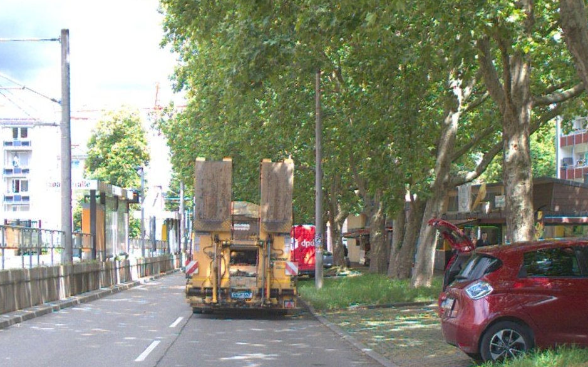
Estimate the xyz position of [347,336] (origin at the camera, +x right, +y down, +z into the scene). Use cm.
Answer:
(97, 264, 1824)

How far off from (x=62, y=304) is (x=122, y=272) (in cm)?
1444

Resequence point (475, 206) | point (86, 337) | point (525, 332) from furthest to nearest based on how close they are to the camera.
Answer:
1. point (475, 206)
2. point (86, 337)
3. point (525, 332)

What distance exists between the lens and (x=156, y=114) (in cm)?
5953

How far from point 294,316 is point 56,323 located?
21.1ft

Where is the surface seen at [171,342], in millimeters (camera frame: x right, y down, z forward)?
(-2040, 2534, 16645)

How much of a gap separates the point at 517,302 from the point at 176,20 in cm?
1385

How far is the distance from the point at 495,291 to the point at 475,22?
669cm

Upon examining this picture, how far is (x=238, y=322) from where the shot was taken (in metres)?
21.4

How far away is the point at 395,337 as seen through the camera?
1773 cm

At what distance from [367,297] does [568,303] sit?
14182 millimetres

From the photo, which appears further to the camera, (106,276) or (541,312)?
(106,276)

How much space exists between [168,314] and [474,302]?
40.6 feet

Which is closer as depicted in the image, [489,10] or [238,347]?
[238,347]

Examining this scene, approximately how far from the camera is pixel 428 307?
24.3 m

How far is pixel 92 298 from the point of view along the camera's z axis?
29.2 metres

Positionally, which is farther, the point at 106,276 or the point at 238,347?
the point at 106,276

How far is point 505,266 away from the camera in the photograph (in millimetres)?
12832

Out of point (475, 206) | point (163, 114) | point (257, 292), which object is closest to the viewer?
point (257, 292)

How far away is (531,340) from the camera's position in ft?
41.3

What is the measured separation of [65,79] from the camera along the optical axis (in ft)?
93.9

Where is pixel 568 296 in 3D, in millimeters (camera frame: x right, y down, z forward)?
(3395, 1337, 12636)

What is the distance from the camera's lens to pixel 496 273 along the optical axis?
41.9 feet
